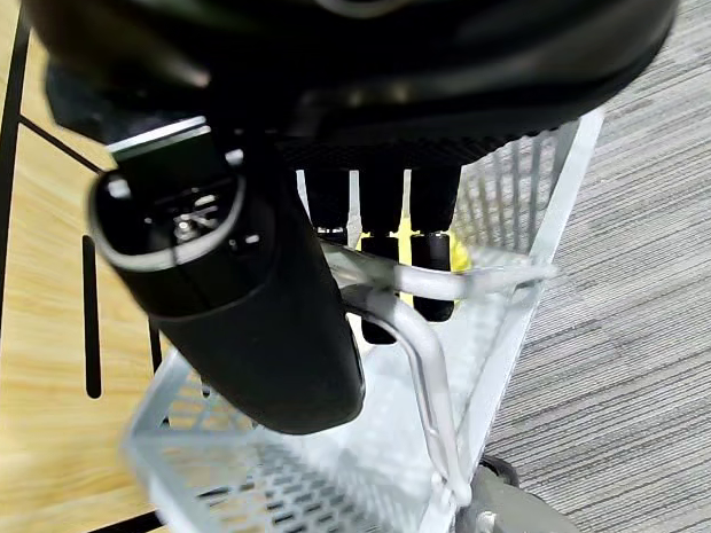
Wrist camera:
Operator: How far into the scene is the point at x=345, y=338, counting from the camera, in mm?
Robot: Maybe 83 mm.
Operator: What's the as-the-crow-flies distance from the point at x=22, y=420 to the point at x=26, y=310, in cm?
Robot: It comes to 10.2 cm.
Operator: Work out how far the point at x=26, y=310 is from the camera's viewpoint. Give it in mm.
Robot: Depth: 322 mm.
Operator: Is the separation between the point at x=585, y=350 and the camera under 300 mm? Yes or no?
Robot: No.
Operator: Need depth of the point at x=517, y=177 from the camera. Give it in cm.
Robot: 27.7 cm, roughly.
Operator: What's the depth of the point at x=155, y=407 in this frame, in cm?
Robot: About 27.6 cm from the camera.
